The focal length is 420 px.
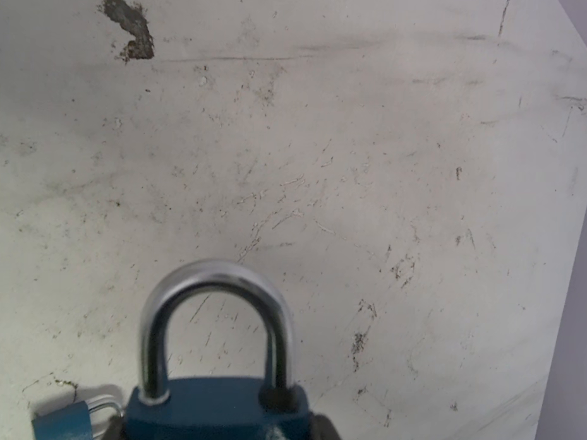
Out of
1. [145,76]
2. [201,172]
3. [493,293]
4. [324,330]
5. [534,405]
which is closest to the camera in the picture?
[145,76]

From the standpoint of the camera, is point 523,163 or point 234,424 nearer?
point 234,424

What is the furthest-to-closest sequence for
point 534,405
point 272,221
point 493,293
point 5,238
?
point 534,405, point 493,293, point 272,221, point 5,238

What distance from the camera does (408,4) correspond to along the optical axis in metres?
0.33

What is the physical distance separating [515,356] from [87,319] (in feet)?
1.51

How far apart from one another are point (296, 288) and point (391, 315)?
0.10 meters

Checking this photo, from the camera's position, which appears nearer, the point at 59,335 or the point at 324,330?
the point at 59,335

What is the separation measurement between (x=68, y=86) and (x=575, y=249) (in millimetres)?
602

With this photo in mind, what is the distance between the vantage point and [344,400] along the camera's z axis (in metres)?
0.33

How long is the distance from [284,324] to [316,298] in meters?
0.22

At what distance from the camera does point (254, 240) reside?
258 millimetres

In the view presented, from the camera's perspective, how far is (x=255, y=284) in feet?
0.27

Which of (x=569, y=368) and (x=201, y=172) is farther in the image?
(x=569, y=368)

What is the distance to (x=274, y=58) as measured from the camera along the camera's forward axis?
0.840 ft

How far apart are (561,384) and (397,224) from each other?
0.40 meters

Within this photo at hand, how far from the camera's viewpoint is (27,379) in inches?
7.08

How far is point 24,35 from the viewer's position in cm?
16.5

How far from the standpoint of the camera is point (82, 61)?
0.18 metres

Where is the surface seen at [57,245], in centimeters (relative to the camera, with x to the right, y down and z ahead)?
(-11.0, 1.1, 18.3)

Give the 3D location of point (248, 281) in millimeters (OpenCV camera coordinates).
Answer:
(-9, 11, 83)

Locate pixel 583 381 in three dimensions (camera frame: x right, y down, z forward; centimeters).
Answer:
(34.1, 18.1, 59.3)

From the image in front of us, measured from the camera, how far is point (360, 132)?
312 mm

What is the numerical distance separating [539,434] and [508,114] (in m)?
0.38
